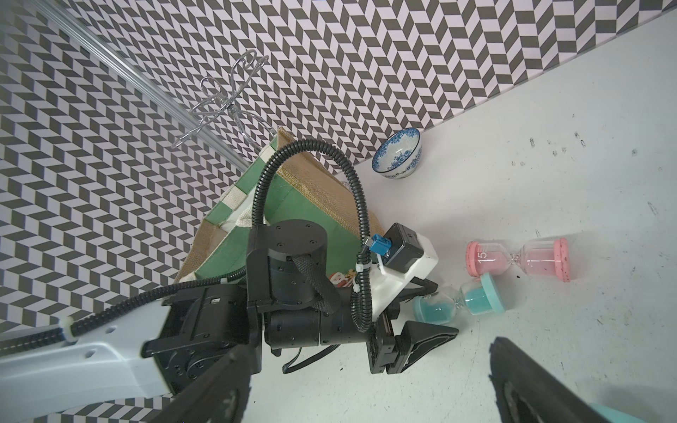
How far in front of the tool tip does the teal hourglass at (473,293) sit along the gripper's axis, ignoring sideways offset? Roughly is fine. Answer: approx. 6 inches
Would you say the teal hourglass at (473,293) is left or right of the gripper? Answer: right
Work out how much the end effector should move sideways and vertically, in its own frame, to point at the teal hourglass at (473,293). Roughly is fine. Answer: 5 inches right, 4 inches down
